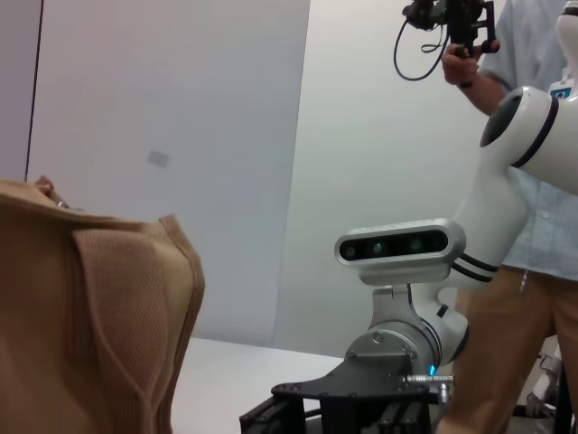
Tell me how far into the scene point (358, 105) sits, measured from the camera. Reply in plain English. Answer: Point (358, 105) appears at a camera distance of 182.7 centimeters.
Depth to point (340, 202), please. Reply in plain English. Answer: The distance from the camera to point (340, 202) comes out to 187.1 centimeters.
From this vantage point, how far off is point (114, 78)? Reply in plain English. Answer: Relative to the camera, point (114, 78) sits at a depth of 85.3 centimeters.
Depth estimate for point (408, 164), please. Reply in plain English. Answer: The distance from the camera to point (408, 164) comes out to 183.4 centimeters.
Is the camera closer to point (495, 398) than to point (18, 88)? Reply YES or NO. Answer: NO
